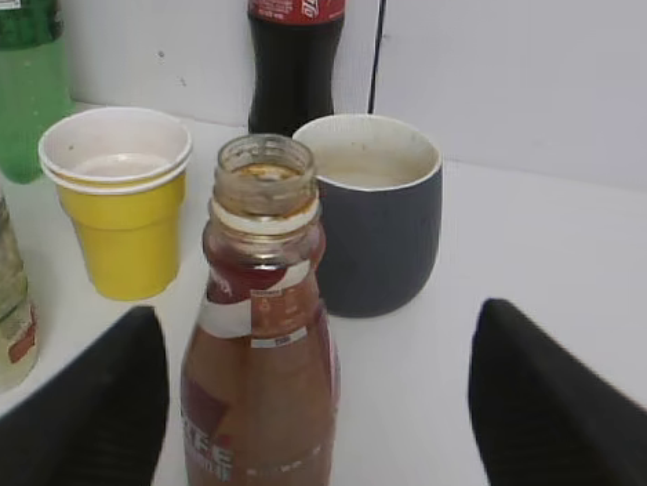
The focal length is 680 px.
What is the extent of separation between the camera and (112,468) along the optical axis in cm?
9.4

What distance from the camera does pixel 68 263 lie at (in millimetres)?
386

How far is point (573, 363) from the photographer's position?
97 millimetres

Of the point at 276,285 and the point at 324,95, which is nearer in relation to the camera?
the point at 276,285

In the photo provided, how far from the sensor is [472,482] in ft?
0.95

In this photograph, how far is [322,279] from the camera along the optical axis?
0.35 metres

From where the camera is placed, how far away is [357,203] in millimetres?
313

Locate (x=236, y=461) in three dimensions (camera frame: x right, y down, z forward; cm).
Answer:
(-2.9, 7.2, 22.7)

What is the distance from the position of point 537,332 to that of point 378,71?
0.39 m

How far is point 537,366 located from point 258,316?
0.12m

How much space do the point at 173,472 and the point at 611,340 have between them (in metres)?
0.23

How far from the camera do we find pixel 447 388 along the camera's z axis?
0.33 m

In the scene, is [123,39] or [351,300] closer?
[351,300]

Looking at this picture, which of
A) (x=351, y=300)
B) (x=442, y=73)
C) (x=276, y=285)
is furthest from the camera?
(x=442, y=73)

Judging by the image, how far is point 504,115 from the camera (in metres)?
0.47

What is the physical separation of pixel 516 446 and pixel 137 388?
0.187 feet

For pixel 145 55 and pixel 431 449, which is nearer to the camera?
pixel 431 449

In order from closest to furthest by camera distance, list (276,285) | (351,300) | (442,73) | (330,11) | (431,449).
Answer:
1. (276,285)
2. (431,449)
3. (351,300)
4. (330,11)
5. (442,73)

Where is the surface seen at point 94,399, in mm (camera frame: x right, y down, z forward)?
(-29, 20, 88)

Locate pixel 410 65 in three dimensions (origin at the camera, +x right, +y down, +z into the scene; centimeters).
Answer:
(6.0, -12.3, 46.5)

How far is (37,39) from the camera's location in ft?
1.28

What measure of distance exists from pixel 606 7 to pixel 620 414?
394 mm

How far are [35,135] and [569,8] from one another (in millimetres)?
344
